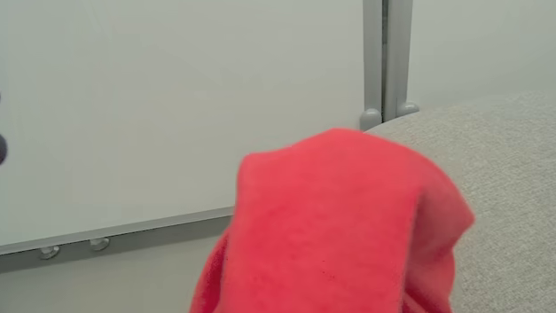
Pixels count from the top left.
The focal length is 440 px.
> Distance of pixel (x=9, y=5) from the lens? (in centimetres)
62.7
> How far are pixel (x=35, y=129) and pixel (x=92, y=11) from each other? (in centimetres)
22.1
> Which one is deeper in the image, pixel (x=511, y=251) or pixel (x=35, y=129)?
pixel (x=35, y=129)
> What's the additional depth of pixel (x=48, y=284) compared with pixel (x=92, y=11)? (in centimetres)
18.4
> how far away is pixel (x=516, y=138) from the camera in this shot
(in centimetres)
39.3
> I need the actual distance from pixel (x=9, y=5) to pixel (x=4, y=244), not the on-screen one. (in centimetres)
44.5
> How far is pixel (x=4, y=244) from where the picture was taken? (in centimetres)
81.9
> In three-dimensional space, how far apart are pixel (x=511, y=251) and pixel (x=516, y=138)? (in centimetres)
14.7
